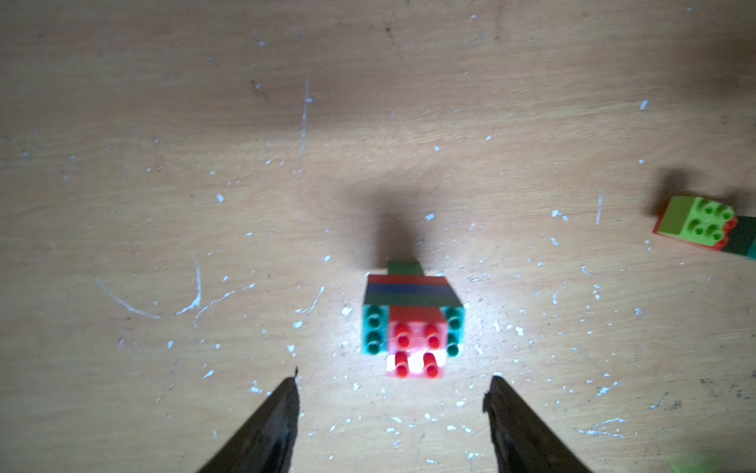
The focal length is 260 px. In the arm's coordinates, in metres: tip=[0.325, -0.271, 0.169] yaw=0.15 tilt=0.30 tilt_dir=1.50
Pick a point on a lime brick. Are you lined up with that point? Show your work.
Lime brick: pixel (694, 219)
Going straight down, the gripper lands at: (376, 306)
Gap right in the picture ≈ 0.264 m
Gap up in the picture ≈ 0.042 m
Picture right, in the arm's axes = (cos(yaw), sin(yaw)) = (cos(0.15), sin(0.15)) = (0.989, 0.149)
Picture up, in the arm's axes = (-sin(yaw), cos(yaw)) = (-0.149, 0.989)
Move = gap right · picture right + gap up · picture up = 0.264 · (0.989, 0.149) + 0.042 · (-0.149, 0.989) = (0.255, 0.081) m
Target = tip + move = (0.325, -0.271) + (0.255, 0.081) = (0.580, -0.190) m
Distance to move = √(0.255² + 0.081²) = 0.268 m
Lined up (within 0.02 m)? 0.268 ≥ 0.02, so no
